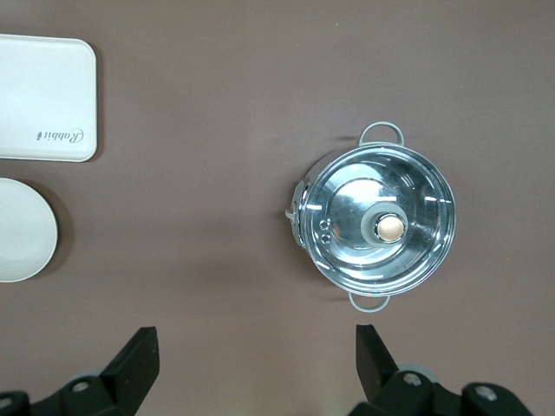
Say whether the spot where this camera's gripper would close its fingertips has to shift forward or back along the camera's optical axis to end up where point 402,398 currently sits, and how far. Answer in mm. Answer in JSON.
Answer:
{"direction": "back", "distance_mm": 68}

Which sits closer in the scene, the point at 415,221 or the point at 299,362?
the point at 415,221

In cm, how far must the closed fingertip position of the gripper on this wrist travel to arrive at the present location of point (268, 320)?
53.6

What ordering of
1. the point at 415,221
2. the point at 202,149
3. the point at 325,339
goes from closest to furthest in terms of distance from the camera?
the point at 415,221, the point at 202,149, the point at 325,339

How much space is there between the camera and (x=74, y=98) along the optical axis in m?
0.617

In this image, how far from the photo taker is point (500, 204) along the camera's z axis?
2.142ft

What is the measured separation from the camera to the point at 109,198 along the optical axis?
0.643 metres

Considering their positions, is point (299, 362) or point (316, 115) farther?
point (299, 362)

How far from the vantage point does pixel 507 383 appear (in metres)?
0.695

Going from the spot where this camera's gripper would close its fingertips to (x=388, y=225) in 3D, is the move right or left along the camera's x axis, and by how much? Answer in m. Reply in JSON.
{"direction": "right", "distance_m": 0.165}

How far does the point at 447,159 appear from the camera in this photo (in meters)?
0.642

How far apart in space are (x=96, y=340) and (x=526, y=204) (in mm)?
900

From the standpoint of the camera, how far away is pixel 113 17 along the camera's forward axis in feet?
1.989

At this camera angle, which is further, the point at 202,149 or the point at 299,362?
the point at 299,362

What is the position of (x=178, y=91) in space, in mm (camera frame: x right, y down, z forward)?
(-189, -220, 622)

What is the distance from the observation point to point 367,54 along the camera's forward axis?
0.619 meters

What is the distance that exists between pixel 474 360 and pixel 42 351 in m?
0.888

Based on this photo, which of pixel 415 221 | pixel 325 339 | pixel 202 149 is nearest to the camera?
pixel 415 221

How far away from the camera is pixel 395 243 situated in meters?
0.478

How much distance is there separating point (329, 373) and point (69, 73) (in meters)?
0.770

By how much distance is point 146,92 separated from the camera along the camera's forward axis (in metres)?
0.621

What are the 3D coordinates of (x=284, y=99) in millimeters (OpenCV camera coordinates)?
(10, -206, 626)

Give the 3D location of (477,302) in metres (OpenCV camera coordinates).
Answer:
(0.401, 0.188, 0.675)

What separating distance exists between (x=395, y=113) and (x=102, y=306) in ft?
2.251

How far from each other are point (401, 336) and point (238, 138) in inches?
20.24

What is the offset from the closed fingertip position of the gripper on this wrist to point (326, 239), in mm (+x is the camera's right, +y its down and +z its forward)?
(90, -9, 406)

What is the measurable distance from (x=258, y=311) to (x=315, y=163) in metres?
0.314
